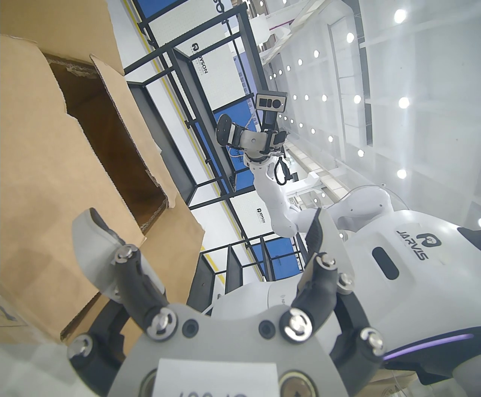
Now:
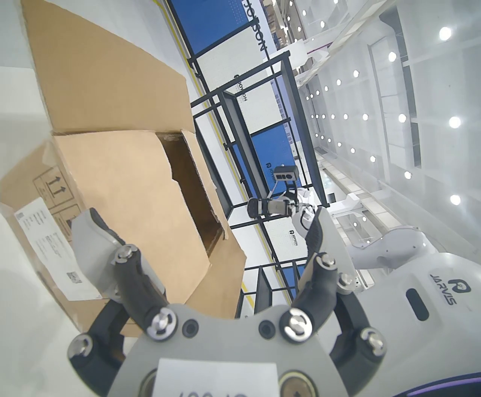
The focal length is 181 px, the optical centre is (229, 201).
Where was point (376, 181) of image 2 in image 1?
[333, 159]
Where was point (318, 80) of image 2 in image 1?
[280, 59]
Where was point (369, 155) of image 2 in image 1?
[328, 135]
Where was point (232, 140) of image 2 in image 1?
[193, 117]
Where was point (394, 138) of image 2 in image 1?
[349, 119]
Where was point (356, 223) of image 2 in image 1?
[316, 200]
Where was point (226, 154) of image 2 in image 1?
[189, 133]
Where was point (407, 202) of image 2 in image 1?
[359, 178]
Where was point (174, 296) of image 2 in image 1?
[74, 280]
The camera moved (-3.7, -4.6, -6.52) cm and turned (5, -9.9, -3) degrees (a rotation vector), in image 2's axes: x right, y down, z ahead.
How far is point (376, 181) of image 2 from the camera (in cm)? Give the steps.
In image 1: (333, 159)
Lens distortion: too large to triangulate
Estimated depth ≈ 484.0 cm
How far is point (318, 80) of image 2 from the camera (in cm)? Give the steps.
In image 1: (280, 59)
Lens distortion: too large to triangulate
Estimated depth ≈ 562.2 cm
